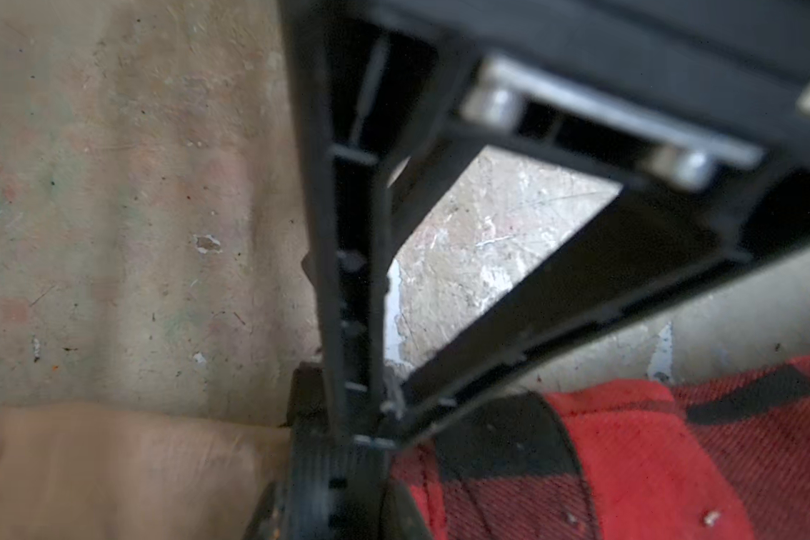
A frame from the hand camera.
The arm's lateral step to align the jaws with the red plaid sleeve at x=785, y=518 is 96 mm to the right.
